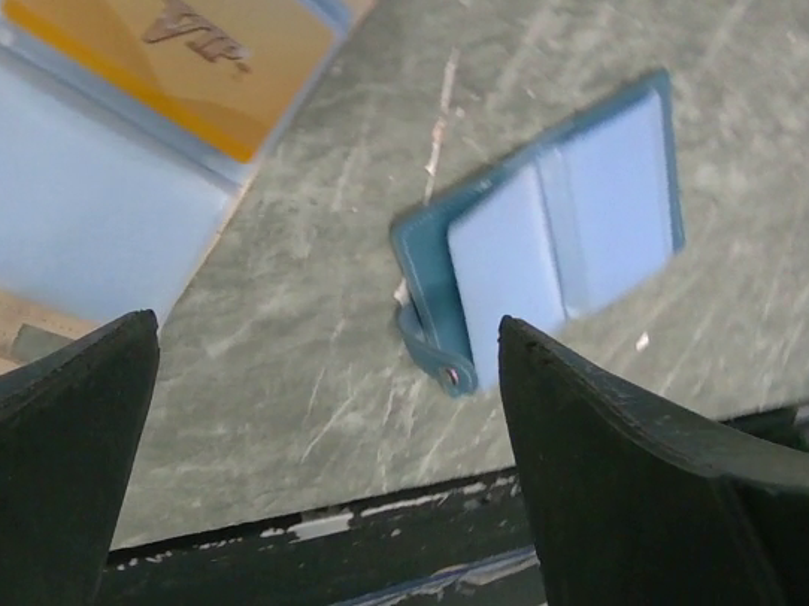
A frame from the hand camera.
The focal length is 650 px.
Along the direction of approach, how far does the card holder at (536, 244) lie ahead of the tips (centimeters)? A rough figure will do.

11

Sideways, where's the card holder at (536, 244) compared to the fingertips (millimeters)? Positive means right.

+90

